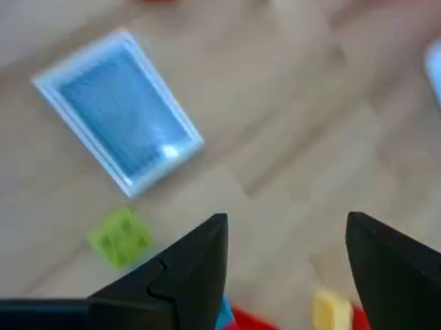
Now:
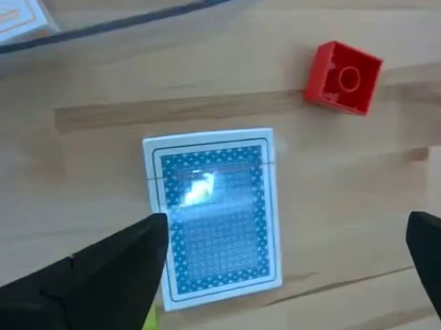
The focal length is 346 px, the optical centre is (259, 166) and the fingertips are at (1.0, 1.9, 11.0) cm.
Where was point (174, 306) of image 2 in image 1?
[134, 191]
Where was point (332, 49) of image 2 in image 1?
out of view
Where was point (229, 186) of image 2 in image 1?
[122, 88]
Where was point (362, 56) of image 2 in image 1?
out of view
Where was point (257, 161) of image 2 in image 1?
[131, 60]
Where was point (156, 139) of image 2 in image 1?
[45, 78]
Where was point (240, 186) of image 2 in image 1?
[130, 85]
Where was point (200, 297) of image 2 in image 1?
[151, 176]
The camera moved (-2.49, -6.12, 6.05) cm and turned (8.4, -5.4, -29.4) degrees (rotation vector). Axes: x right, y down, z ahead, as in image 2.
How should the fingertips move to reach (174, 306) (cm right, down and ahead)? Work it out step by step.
Same point in image 1: (134, 191)
Lens distortion: small
Corrected for the turn = (134, 191) rotated by (-8.4, 5.4, 29.4) degrees = (159, 183)
Shift in y = 183 - 306 = -123 px
Pixels from centre = 183 - 166 = 17 px
Depth = (focal length · move down - pixels from centre · move ahead) / shift = (346 · (-6.12) - 17 · 6.05) / (-123) = (-2117.52 - 102.85) / (-123) = -2220.37 / (-123) = 18.1 cm
Right of the camera = (x - centre x) · depth / focal length = (174 - 259) · 18.1 / 346 = -4.4 cm
Down from the camera = (y - centre y) · depth / focal length = (306 - 166) · 18.1 / 346 = 7.3 cm
From the fingertips = (right, down, depth) - fingertips = (-4.4, 7.3, 18.1) - (1.0, 1.9, 11.0) = (-5.4, 5.4, 7.1) cm
Between the fingers? no
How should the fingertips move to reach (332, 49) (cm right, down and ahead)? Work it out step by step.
Same point in image 1: out of view, so can't triangulate
Depth ≈ 17.7 cm
Right of the camera = (x - centre x) · depth / focal length = (332 - 259) · 17.7 / 346 = 3.7 cm
Down from the camera = (y - centre y) · depth / focal length = (49 - 166) · 17.7 / 346 = -6.0 cm
From the fingertips = (right, down, depth) - fingertips = (3.7, -6.0, 17.7) - (1.0, 1.9, 11.0) = (2.7, -7.9, 6.7) cm
Between the fingers? no
